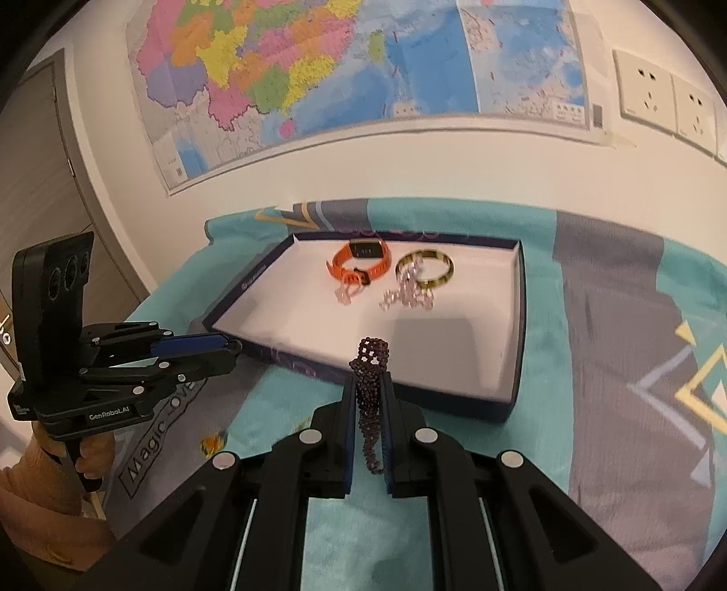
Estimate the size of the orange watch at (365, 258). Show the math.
True span ≈ 6.9 cm
Edges: (339, 281), (385, 242)
Apparent span = √((385 − 339)² + (281 − 242)²) = 60 px
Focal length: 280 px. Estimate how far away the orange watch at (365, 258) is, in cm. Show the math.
Distance from the camera = focal length × true span ÷ apparent span = 280 × 6.9 ÷ 60 = 32.2 cm
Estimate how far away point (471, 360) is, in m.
0.201
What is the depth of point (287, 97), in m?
0.306
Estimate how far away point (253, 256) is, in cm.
42.7
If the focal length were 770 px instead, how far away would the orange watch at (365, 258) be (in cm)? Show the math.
Distance from the camera = focal length × true span ÷ apparent span = 770 × 6.9 ÷ 60 = 88.5 cm
